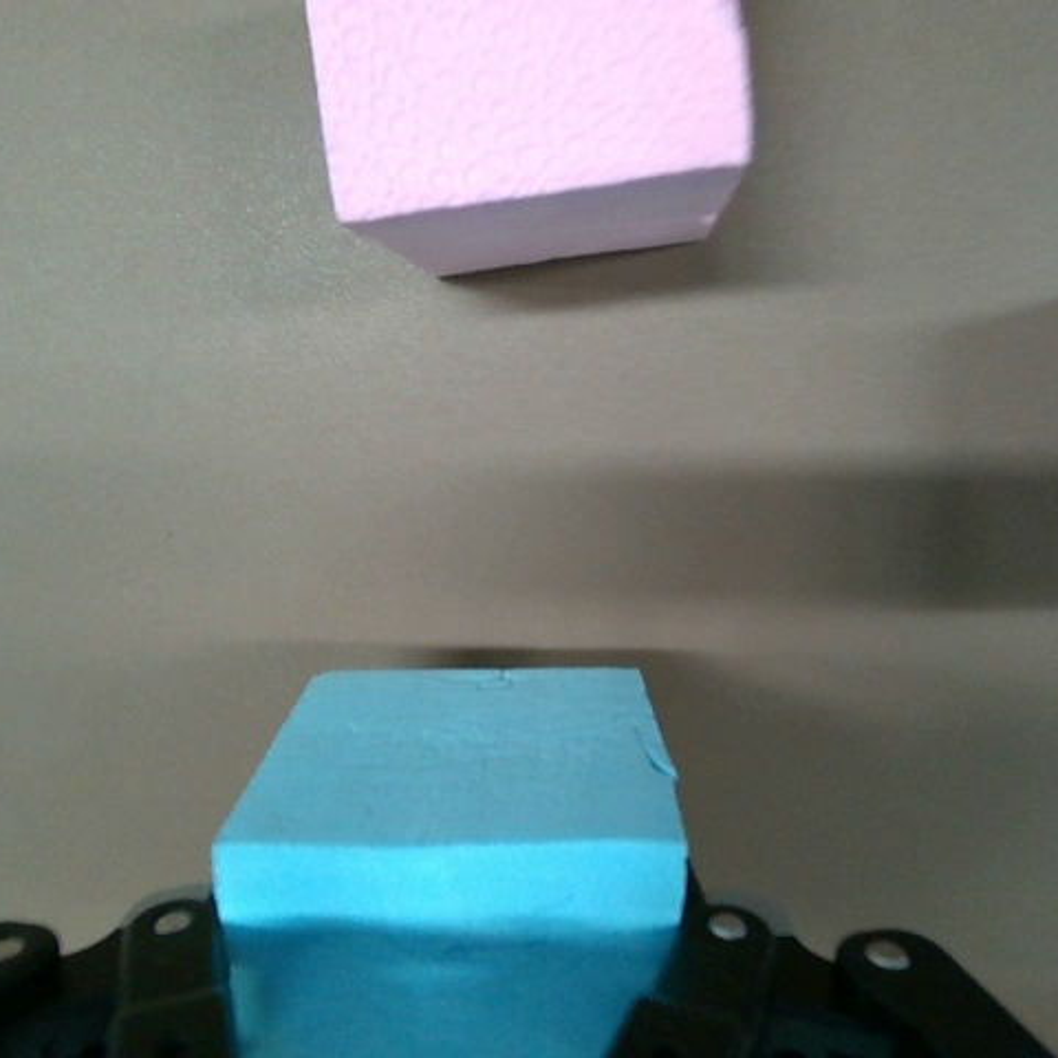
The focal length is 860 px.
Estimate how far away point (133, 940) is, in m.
0.11
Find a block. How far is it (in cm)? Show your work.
Location: (501, 133)
Endpoints: (325, 137), (750, 137)
Size in the image = 750 − 325 = 425 px
Actual size ≈ 6.3 cm
Depth = focal length × actual size ÷ size in the image = 860 × 6.3 ÷ 425 = 12.7 cm
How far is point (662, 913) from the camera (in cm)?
11.6
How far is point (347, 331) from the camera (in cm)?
20.1
